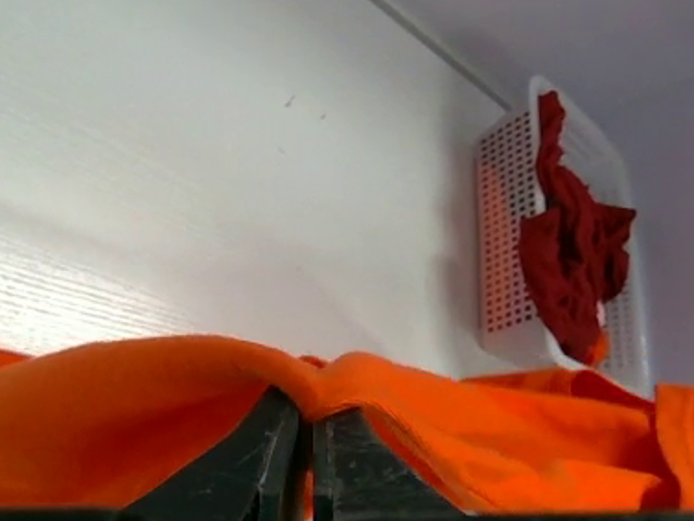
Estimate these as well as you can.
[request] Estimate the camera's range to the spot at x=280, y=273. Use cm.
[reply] Roughly 61.0 cm
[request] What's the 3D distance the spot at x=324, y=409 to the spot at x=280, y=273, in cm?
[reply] Roughly 49.6 cm
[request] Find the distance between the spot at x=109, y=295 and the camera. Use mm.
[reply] Roughly 488 mm
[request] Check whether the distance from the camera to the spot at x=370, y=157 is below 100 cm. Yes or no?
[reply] Yes
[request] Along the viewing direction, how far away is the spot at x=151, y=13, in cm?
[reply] Roughly 58.1 cm
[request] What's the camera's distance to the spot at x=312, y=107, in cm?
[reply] Roughly 69.6 cm
